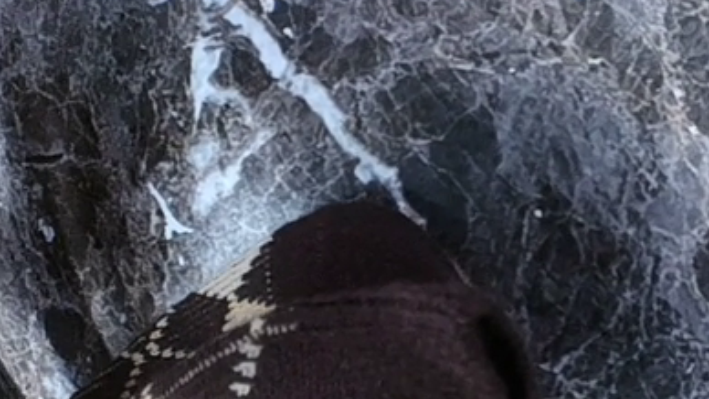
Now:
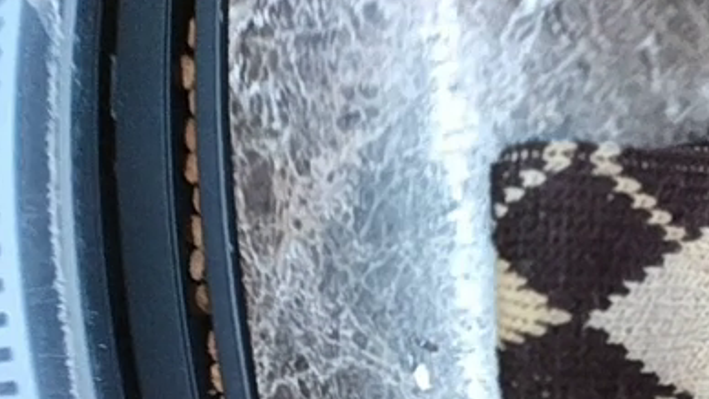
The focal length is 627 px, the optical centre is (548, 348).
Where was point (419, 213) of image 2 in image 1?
out of view
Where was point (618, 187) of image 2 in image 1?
out of view
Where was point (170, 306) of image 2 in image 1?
out of view
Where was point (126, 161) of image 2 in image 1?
out of view
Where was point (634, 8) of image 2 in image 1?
out of view
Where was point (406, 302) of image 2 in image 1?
out of view
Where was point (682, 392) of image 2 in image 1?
out of view
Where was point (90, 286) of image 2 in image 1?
out of view
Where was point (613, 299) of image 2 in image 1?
out of view
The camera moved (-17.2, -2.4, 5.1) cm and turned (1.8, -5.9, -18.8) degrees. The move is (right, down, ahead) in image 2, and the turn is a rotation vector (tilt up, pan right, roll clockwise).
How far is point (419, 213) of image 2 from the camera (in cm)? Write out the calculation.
Same point in image 1: out of view, so can't triangulate
Estimated depth ≈ 11.7 cm
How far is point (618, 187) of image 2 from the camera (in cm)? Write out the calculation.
Same point in image 1: out of view, so can't triangulate
Estimated depth ≈ 7.7 cm
